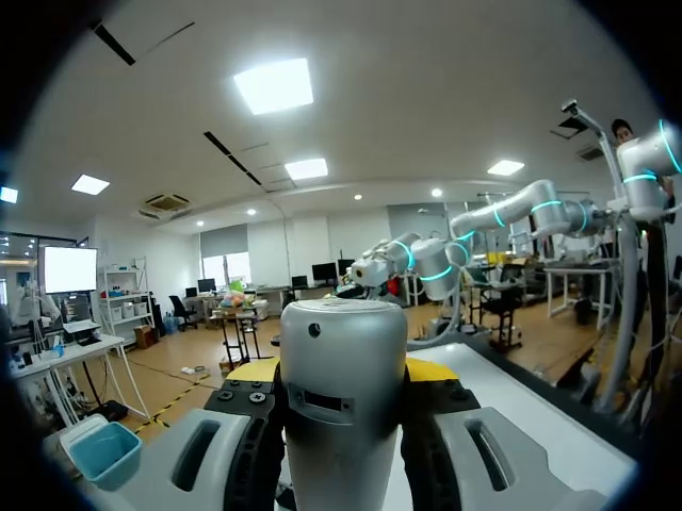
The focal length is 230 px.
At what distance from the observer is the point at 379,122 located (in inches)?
86.48

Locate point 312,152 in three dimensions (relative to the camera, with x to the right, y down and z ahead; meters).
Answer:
(-0.451, -1.493, 2.752)

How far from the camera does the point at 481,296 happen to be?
253.9 centimetres

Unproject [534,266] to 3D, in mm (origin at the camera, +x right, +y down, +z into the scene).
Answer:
(3608, 58, 3219)

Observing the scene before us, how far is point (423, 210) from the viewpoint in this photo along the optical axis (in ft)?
16.549

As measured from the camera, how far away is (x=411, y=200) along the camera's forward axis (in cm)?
510.1

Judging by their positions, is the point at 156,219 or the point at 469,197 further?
the point at 469,197

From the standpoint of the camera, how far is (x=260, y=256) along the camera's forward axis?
5107 mm

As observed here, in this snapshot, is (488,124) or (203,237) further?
(203,237)

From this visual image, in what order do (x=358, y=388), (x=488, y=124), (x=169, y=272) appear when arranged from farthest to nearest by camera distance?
(x=169, y=272)
(x=488, y=124)
(x=358, y=388)

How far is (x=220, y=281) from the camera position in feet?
16.432

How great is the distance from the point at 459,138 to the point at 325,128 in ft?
6.035

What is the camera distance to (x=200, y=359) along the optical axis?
2.502 metres

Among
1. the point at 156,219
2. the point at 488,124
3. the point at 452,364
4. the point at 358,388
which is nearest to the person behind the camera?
the point at 358,388

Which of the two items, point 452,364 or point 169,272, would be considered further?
point 169,272

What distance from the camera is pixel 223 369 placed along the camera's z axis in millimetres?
2161

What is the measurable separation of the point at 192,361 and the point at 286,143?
3.163 metres

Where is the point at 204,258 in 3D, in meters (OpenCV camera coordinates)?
(-3.654, -0.141, 4.977)

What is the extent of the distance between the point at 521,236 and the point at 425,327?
3540 millimetres

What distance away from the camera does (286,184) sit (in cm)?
369.8

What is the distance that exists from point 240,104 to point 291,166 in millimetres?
1521

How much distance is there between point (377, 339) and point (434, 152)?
3.614m

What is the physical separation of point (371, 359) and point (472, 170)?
4.653 meters
